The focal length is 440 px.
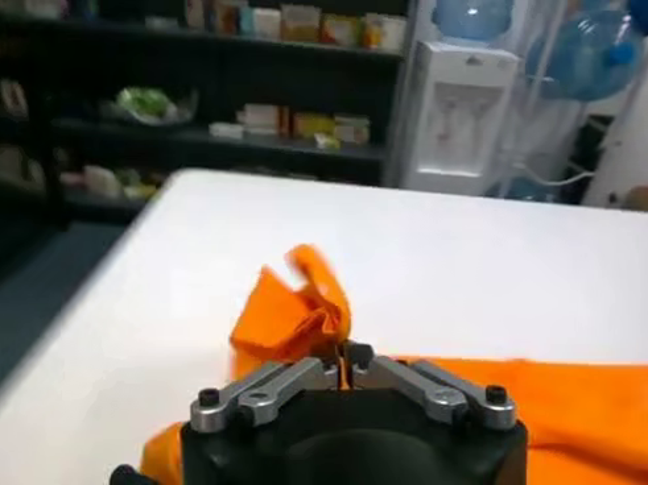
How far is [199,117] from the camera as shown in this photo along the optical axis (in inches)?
74.82

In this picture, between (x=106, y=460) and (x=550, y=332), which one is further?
(x=550, y=332)

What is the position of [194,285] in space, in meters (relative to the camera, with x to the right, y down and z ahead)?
(-0.125, 0.041, 0.416)

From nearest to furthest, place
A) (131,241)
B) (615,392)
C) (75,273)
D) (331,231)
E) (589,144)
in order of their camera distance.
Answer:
(615,392)
(131,241)
(331,231)
(75,273)
(589,144)

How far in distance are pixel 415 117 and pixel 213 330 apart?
139.6 cm

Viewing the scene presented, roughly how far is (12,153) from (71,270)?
0.764 m

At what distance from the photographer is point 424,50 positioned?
1526 millimetres

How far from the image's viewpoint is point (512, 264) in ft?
1.638

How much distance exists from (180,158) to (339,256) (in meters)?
1.663

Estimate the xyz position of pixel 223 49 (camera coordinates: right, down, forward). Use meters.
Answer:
(-0.411, -0.789, 1.767)

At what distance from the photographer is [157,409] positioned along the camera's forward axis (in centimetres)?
29.8

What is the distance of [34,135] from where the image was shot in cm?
165.0

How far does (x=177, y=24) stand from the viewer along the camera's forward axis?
1.666 m

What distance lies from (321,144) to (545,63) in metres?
0.828

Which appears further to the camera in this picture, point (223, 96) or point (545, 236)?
point (223, 96)

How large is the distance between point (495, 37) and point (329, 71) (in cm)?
64.4

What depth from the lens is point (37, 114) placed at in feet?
5.283

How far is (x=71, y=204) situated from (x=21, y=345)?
2.451 ft

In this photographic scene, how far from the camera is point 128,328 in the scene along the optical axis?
14.21 inches

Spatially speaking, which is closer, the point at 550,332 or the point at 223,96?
the point at 550,332

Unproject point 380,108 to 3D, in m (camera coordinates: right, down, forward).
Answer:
(0.241, -0.570, 1.857)

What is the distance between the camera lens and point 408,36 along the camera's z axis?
61.76 inches

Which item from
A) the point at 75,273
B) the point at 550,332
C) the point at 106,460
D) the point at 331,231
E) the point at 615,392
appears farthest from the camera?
the point at 75,273
